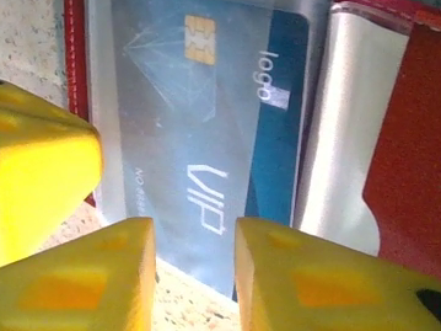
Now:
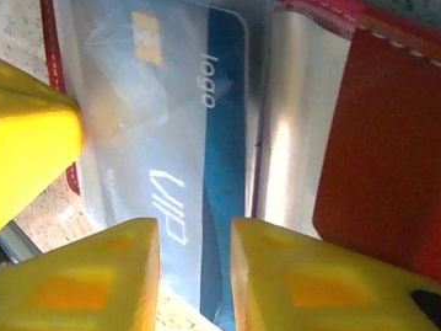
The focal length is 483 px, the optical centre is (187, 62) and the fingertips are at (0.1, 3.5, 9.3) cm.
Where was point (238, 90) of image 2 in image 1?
[296, 82]
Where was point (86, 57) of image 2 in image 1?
[124, 61]
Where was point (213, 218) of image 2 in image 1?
[257, 206]
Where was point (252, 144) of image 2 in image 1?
[303, 130]
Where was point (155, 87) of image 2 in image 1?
[204, 86]
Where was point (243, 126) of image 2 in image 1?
[298, 114]
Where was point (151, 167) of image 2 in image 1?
[190, 163]
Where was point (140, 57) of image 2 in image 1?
[190, 57]
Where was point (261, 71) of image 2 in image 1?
[314, 65]
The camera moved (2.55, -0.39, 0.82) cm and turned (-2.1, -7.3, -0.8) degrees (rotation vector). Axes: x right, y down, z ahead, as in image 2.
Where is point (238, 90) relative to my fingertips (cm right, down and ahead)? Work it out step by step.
In image 1: (296, 82)
Lens distortion: small
Corrected for the turn = (296, 82) rotated by (2.1, 7.3, 0.8) degrees = (363, 67)
Parallax in x = 363 - 238 = 125 px
Pixels from centre = 363 - 187 = 176 px
Depth = (focal length * move right - pixels from centre * move ahead) / parallax = (483 * 2.55 - 176 * 0.82) / 125 = (1231.65 - 144.32) / 125 = 1087.33 / 125 = 8.7 cm
Right of the camera = (x - centre x) * depth / focal length = (238 - 187) * 8.7 / 483 = 0.9 cm
Down from the camera = (y - centre y) * depth / focal length = (90 - 62) * 8.7 / 483 = 0.5 cm
From the fingertips = (right, down, depth) - fingertips = (0.9, 0.5, 8.7) - (0.1, 3.5, 9.3) = (0.8, -3.0, -0.6) cm
Between the fingers? no
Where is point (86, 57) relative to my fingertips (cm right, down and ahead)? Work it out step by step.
In image 1: (124, 61)
Lens distortion: small
Corrected for the turn = (124, 61) rotated by (2.1, 7.3, 0.8) degrees = (186, 43)
Parallax in x = 186 - 86 = 100 px
Pixels from centre = 186 - 187 = -1 px
Depth = (focal length * move right - pixels from centre * move ahead) / parallax = (483 * 2.55 - (-1) * 0.82) / 100 = (1231.65 - (-0.82)) / 100 = 1232.47 / 100 = 12.3 cm
Right of the camera = (x - centre x) * depth / focal length = (86 - 187) * 12.3 / 483 = -2.6 cm
Down from the camera = (y - centre y) * depth / focal length = (57 - 62) * 12.3 / 483 = -0.1 cm
From the fingertips = (right, down, depth) - fingertips = (-2.6, -0.1, 12.3) - (0.1, 3.5, 9.3) = (-2.7, -3.6, 3.0) cm
Between the fingers? no
